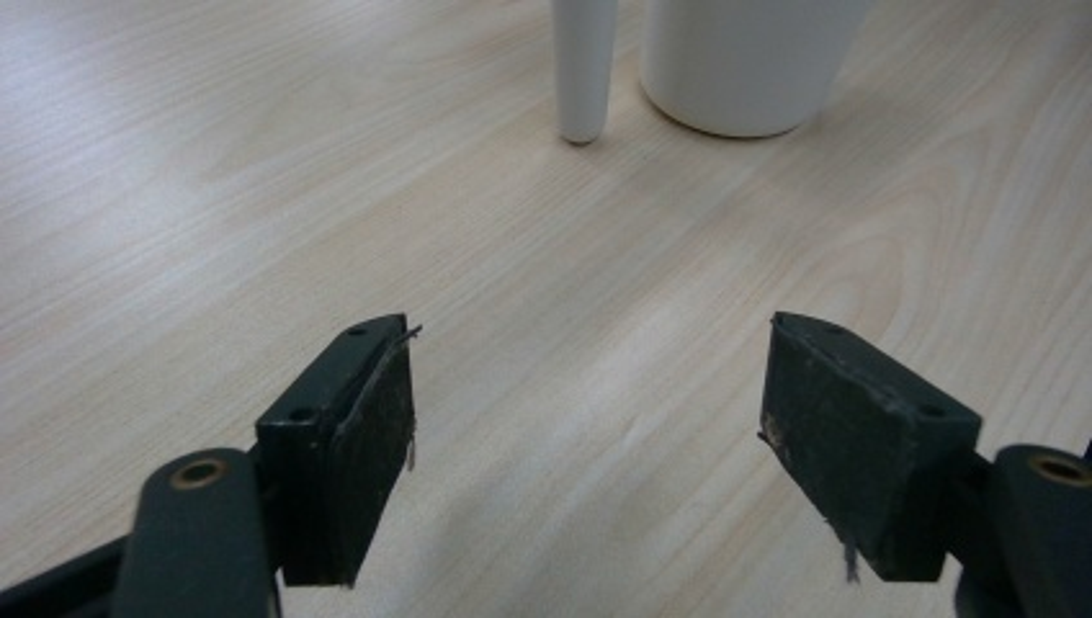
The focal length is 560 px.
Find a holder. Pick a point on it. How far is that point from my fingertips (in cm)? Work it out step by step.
Where the fingertips would meet: at (596, 341), depth ≈ 11.2 cm
Holder: at (583, 70), depth ≈ 17.4 cm
Ahead = object depth - fingertip depth = 17.4 - 11.2 = 6.2 cm
Right of the fingertips ≈ 0.2 cm
Down from the fingertips ≈ -8.1 cm
Distance = √(ahead² + right² + down²) = √(6.2² + 0.2² + (-8.1)²) = 10.2 cm
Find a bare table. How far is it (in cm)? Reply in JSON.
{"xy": [194, 194], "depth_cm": 18.5}
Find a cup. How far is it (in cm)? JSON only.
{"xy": [753, 65], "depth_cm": 17.9}
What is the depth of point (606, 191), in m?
0.185
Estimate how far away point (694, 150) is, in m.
0.198
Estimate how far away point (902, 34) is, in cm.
24.8
